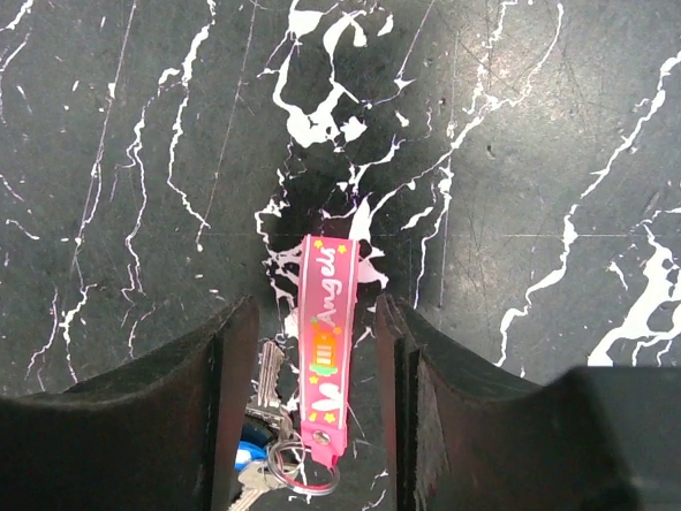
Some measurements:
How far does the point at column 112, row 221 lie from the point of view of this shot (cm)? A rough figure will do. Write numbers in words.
Sixteen centimetres

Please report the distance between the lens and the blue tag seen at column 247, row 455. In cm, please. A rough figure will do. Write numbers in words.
Nineteen centimetres

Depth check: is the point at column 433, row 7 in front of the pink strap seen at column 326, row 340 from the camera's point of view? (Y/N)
Y

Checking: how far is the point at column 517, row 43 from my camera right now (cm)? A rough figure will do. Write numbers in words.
Thirteen centimetres

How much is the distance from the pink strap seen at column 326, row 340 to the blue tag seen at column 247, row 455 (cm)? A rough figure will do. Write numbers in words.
Eight centimetres

